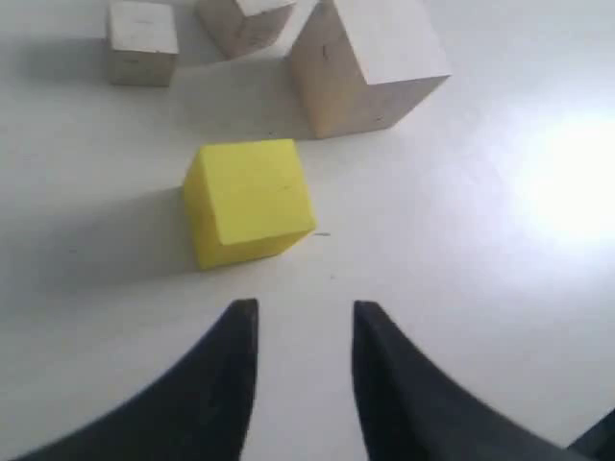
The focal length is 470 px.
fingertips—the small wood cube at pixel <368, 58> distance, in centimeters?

It measures 24.2 cm.

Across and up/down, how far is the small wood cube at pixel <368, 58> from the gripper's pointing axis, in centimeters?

Move the gripper 4.0 cm right and 5.5 cm up.

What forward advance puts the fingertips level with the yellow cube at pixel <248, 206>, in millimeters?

Roughly 148 mm.

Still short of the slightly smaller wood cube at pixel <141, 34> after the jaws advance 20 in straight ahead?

No

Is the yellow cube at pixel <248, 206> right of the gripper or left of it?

I'm going with left.

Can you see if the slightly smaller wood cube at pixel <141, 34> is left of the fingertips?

Yes

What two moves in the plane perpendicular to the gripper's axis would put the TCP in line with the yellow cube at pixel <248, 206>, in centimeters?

The in-plane displacement from the gripper axis to the yellow cube at pixel <248, 206> amounts to 3.4 cm left and 2.0 cm down.

